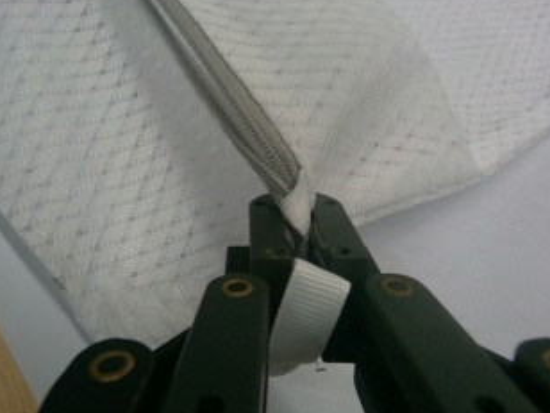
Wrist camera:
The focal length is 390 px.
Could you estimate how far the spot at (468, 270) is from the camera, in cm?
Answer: about 14.4 cm
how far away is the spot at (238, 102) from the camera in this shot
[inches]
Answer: about 4.9 in
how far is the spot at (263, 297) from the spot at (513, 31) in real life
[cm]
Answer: about 19.8 cm
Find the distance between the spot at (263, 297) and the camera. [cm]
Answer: about 6.9 cm
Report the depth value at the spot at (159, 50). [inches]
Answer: about 6.4 in
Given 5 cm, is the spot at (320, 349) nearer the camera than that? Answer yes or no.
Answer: no
